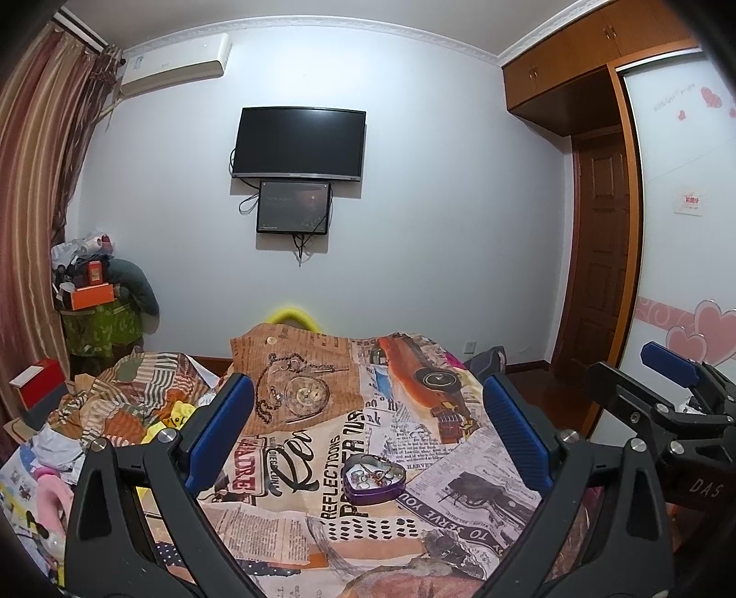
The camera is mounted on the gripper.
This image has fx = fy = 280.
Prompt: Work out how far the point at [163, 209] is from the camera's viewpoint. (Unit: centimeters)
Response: 132 centimetres.

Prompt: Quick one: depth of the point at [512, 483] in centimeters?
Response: 35 centimetres.

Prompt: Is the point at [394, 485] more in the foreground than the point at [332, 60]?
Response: Yes.

